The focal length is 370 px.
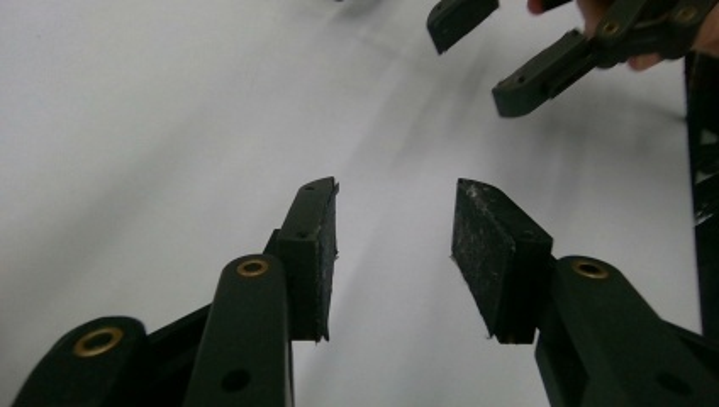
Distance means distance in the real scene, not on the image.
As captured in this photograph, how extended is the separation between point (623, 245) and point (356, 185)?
0.174 metres

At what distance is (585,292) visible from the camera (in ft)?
0.207

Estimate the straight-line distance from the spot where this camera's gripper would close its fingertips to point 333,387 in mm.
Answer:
94

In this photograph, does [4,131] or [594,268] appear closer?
[594,268]

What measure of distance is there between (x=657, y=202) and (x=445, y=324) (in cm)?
19.0

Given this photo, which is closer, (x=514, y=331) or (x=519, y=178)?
(x=514, y=331)

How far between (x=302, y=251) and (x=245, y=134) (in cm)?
15.2

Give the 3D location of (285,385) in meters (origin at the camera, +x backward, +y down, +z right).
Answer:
(-0.049, 0.024, -0.010)

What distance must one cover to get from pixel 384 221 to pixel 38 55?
0.215m

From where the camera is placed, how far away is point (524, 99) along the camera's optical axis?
0.505 ft

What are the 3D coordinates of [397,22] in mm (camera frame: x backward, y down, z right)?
(-286, -141, 30)

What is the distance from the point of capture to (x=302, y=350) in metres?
0.164

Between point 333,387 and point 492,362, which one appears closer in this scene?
point 333,387

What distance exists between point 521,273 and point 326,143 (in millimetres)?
161

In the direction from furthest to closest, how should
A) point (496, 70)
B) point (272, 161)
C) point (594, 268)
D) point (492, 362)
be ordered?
point (496, 70), point (272, 161), point (492, 362), point (594, 268)

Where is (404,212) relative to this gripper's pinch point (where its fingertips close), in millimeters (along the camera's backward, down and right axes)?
(-97, 3, 15)

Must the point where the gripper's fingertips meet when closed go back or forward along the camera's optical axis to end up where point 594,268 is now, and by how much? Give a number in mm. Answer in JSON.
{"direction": "back", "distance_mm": 41}

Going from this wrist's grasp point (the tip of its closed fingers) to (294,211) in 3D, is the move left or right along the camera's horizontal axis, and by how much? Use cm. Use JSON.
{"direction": "left", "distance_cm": 2.6}

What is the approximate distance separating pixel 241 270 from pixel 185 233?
0.396 feet

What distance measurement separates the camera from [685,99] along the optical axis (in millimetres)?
318

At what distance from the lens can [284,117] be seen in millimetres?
221

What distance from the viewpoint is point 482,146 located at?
0.245 m

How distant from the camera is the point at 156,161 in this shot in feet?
0.625

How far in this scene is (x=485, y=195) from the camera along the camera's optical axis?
0.094 m

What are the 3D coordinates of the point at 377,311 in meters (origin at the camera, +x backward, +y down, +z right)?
(-0.179, 0.052, 0.009)

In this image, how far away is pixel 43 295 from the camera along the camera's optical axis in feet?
0.498

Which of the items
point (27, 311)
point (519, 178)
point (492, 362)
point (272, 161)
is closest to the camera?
point (27, 311)
